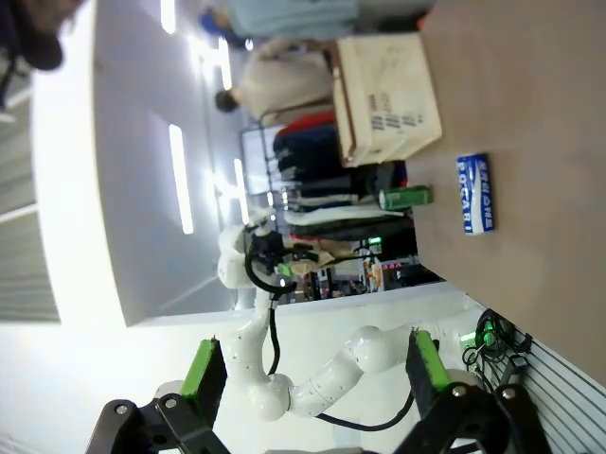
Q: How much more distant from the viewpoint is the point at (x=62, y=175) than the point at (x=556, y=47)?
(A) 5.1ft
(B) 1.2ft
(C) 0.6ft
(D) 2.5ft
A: A
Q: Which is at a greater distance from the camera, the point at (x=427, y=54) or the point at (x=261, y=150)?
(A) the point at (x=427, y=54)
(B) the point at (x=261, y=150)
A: B
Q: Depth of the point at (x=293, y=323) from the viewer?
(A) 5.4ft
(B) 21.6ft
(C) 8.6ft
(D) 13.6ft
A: A
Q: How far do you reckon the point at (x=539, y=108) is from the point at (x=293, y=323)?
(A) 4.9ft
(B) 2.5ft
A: A
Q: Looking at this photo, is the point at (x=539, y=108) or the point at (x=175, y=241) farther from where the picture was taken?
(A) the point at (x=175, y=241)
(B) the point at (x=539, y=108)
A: A
